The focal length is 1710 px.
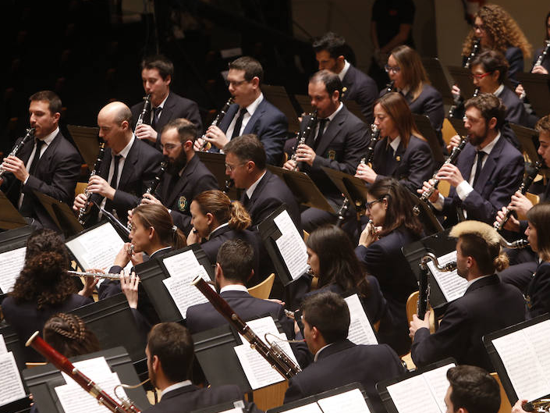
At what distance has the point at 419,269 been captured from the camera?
29.1 ft

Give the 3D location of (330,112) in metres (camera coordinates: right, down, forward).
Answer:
(0.43, -0.73, 13.41)

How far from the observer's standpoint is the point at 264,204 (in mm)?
11384

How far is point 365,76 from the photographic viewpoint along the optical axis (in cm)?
1575

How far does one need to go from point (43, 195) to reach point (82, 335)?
4.48 meters

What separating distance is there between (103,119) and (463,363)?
5.37 meters

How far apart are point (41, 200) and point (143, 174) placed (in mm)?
984

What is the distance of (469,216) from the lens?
11.6m

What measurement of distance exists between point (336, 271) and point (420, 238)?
1219 mm

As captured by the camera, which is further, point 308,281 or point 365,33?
point 365,33

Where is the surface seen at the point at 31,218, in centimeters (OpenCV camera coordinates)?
(-180, 9, 1265)

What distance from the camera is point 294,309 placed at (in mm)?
10611

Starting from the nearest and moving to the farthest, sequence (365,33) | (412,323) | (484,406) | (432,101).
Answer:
(484,406) < (412,323) < (432,101) < (365,33)

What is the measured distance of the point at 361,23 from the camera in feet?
77.7

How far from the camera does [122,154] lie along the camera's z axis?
12953 mm

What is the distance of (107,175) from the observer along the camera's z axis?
13072mm

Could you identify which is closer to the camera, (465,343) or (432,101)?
(465,343)

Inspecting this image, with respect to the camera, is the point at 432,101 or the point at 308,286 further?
the point at 432,101

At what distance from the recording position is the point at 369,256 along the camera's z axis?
991cm

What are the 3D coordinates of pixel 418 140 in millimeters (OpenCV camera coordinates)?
(1039, -474, 12397)

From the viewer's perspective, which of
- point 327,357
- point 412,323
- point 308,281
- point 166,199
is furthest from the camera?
point 166,199

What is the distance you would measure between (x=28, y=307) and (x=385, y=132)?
441cm

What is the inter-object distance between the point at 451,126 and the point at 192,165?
12.0 ft
